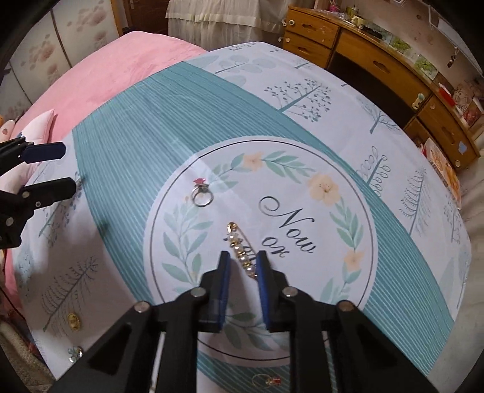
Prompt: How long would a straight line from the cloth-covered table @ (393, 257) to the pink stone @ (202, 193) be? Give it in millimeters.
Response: 195 mm

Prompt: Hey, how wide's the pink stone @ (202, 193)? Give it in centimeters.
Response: 1.6 cm

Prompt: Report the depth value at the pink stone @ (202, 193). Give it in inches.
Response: 5.9 in

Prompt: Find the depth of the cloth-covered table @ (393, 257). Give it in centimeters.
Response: 13.5 cm

